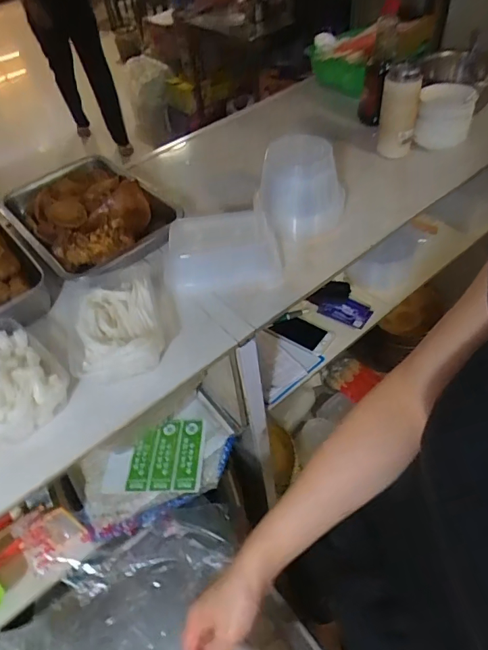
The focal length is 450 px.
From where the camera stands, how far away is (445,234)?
94.4 cm

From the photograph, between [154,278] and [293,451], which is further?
[293,451]

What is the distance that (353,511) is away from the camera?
0.428 m

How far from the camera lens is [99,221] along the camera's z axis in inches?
29.70

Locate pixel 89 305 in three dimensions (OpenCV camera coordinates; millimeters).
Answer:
(-203, -26, 585)

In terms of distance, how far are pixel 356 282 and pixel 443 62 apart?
0.447 metres

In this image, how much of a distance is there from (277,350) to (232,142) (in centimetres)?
46.3

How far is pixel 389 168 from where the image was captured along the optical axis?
29.88 inches

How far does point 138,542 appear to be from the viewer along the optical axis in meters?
0.633

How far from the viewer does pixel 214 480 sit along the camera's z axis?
678 mm

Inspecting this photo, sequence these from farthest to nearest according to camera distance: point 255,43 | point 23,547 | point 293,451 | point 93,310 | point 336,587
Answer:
point 255,43, point 293,451, point 23,547, point 93,310, point 336,587

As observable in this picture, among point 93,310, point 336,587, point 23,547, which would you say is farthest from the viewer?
point 23,547

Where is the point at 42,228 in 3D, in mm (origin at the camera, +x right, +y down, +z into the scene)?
(-335, -161, 743)

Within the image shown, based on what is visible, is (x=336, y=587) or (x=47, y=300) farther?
(x=47, y=300)

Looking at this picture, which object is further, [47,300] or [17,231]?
[17,231]

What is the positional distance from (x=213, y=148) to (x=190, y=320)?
1.652 ft

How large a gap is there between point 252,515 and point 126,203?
24.67 inches

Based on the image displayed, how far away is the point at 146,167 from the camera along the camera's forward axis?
89.0cm

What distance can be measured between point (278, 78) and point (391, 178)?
4.650 ft

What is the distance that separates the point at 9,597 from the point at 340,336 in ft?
2.149

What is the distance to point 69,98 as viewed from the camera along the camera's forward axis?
8.163ft

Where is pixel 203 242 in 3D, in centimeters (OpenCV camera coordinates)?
(-5.5, -11.1, 59.9)

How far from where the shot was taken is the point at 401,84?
2.299 feet
